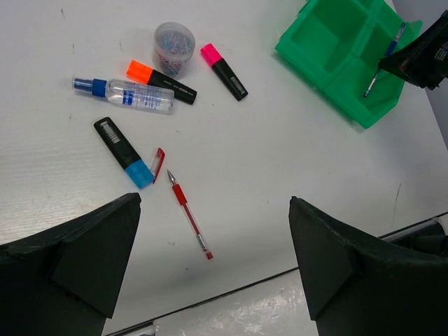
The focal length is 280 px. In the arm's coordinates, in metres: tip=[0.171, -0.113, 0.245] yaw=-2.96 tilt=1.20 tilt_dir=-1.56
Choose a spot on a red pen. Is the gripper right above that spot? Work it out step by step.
Red pen: pixel (187, 214)
Where the gripper would land: (147, 230)
Error right in the picture ≈ 0.052 m
Error up in the picture ≈ 0.024 m
Picture right, in the arm's axes = (cos(yaw), sin(yaw)) = (cos(-2.96), sin(-2.96)) = (-0.984, -0.181)
Picture up, in the arm's axes = (-sin(yaw), cos(yaw)) = (0.181, -0.984)
Move = error right × picture right + error up × picture up = 0.052 × (-0.984, -0.181) + 0.024 × (0.181, -0.984) = (-0.047, -0.033) m
Target = tip + move = (0.171, -0.113) + (-0.047, -0.033) = (0.124, -0.146) m
Length of the move = √((-0.047)² + (-0.033)²) = 0.057 m
Lined up (within 0.02 m)? 0.057 ≥ 0.02, so no
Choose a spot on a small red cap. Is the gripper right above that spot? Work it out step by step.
Small red cap: pixel (158, 163)
Where the gripper would land: (147, 230)
Error right in the picture ≈ 0.006 m
Error up in the picture ≈ 0.090 m
Picture right, in the arm's axes = (cos(yaw), sin(yaw)) = (cos(-2.96), sin(-2.96)) = (-0.984, -0.181)
Picture up, in the arm's axes = (-sin(yaw), cos(yaw)) = (0.181, -0.984)
Move = error right × picture right + error up × picture up = 0.006 × (-0.984, -0.181) + 0.090 × (0.181, -0.984) = (0.010, -0.090) m
Target = tip + move = (0.171, -0.113) + (0.010, -0.090) = (0.181, -0.203) m
Length of the move = √(0.010² + (-0.090)²) = 0.091 m
Lined up (within 0.02 m)? 0.091 ≥ 0.02, so no
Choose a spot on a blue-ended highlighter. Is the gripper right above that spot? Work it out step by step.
Blue-ended highlighter: pixel (122, 151)
Where the gripper would land: (147, 230)
Error right in the picture ≈ -0.042 m
Error up in the picture ≈ 0.098 m
Picture right, in the arm's axes = (cos(yaw), sin(yaw)) = (cos(-2.96), sin(-2.96)) = (-0.984, -0.181)
Picture up, in the arm's axes = (-sin(yaw), cos(yaw)) = (0.181, -0.984)
Move = error right × picture right + error up × picture up = -0.042 × (-0.984, -0.181) + 0.098 × (0.181, -0.984) = (0.059, -0.089) m
Target = tip + move = (0.171, -0.113) + (0.059, -0.089) = (0.230, -0.202) m
Length of the move = √(0.059² + (-0.089)²) = 0.107 m
Lined up (within 0.02 m)? 0.107 ≥ 0.02, so no
